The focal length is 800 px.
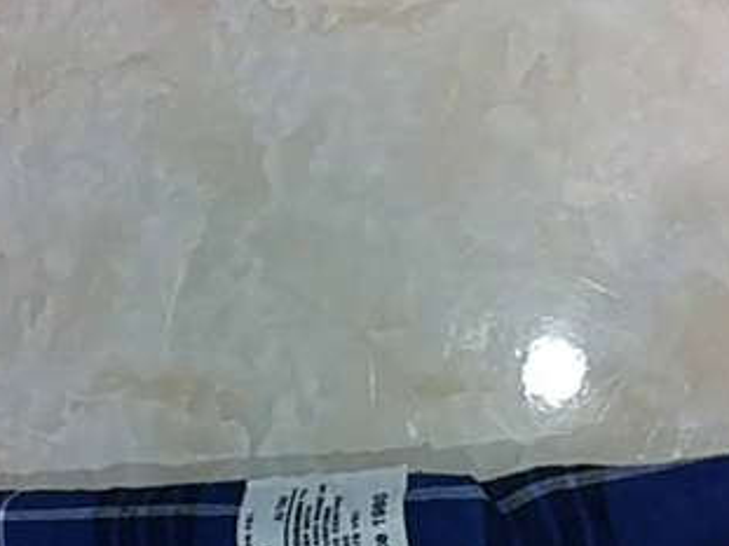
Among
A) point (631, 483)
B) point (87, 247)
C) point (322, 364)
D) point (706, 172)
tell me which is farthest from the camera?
point (87, 247)

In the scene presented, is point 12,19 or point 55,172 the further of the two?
point 12,19

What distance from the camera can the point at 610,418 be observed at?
0.211 m

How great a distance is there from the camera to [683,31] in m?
0.232

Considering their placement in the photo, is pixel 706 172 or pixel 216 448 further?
pixel 216 448

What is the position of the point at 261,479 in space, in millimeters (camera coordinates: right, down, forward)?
(-31, 60, 228)

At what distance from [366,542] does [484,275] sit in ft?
0.277

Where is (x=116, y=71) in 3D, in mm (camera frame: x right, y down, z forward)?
(-100, -83, 307)

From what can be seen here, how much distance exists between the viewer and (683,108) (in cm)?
22.6

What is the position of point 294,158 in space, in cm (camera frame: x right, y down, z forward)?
(-2.3, -3.9, 26.7)

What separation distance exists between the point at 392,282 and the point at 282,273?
3.8cm

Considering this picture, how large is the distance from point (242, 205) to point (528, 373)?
0.112 m

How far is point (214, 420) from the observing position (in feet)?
0.825

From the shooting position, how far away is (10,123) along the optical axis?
1.061ft

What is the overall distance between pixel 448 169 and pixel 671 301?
0.079 metres

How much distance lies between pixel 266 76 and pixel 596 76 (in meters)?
0.115

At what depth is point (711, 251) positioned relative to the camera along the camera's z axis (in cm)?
21.3

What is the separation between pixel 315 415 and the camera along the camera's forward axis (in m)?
0.240

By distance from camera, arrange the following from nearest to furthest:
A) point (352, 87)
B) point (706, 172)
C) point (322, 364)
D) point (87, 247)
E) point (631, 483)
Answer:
1. point (631, 483)
2. point (706, 172)
3. point (322, 364)
4. point (352, 87)
5. point (87, 247)

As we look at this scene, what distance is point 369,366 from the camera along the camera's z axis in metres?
0.238

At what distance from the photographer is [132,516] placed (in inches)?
9.03

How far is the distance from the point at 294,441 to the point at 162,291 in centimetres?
7.3
